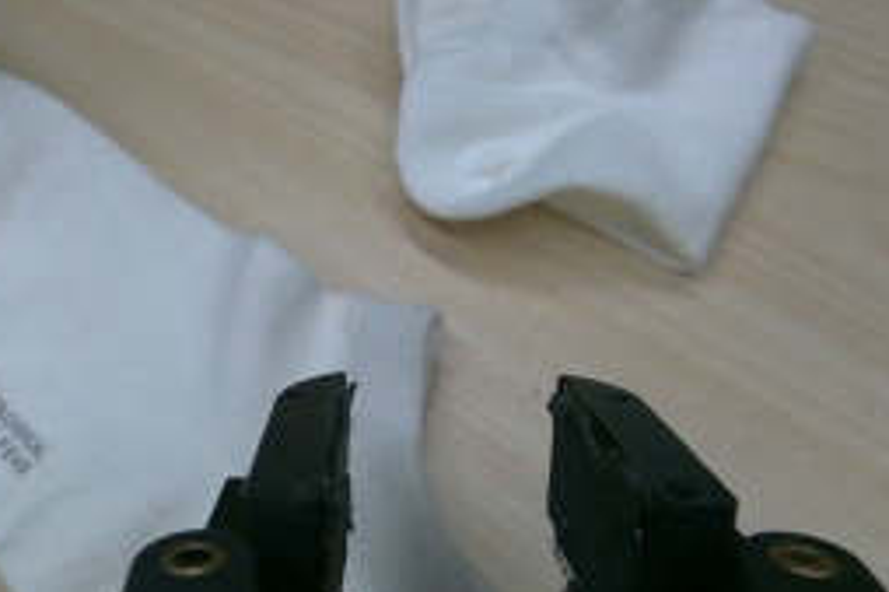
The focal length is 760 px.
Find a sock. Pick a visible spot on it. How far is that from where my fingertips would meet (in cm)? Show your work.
Where the fingertips would meet: pixel (444, 432), depth: about 11.2 cm
Sock: pixel (47, 338), depth: about 15.9 cm
Forward = object depth - fingertip depth = 15.9 - 11.2 = 4.7 cm
Right of the fingertips: about -7.9 cm
Down from the fingertips: about -1.7 cm
Total distance = sqrt(forward^2 + right^2 + down^2) = sqrt(4.7^2 + (-7.9)^2 + (-1.7)^2) = 9.3 cm
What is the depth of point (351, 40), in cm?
20.4
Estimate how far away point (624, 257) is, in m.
0.165
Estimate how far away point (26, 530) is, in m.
0.138
